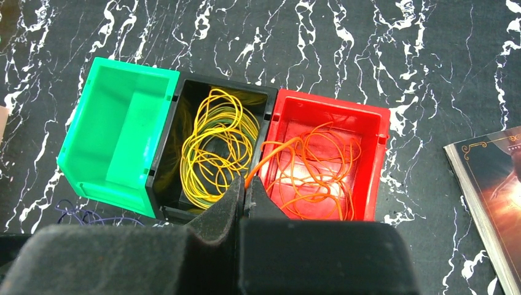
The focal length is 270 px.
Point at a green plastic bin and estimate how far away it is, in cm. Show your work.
Position in the image: (105, 157)
Edges: (103, 201), (128, 63)
Size in pixels = √((128 − 103)² + (201 − 63)²) = 140 px
Physical size ≈ 18.1 cm
Depth = focal length × physical size / size in pixels = 270 × 18.1 / 140 = 34.9 cm
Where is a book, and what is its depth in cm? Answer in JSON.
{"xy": [483, 157], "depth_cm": 30.8}
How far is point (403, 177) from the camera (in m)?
0.33
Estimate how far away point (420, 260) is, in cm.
31.2
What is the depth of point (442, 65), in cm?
35.1
